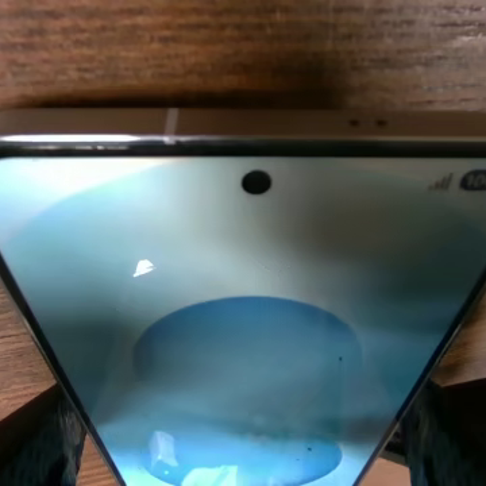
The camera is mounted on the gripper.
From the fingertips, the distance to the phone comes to 49 mm.
